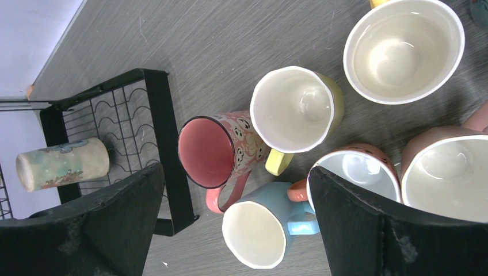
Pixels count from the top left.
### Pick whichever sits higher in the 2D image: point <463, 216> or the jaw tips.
The jaw tips are higher in the 2D image.

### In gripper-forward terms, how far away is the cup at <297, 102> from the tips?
For the fingertips to be even with the cup at <297, 102>, the arm must advance 6.2 inches.

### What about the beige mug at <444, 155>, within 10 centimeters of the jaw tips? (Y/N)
N.

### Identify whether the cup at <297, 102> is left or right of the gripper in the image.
Relative to the gripper, the cup at <297, 102> is on the right.

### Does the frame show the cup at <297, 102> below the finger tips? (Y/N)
N.

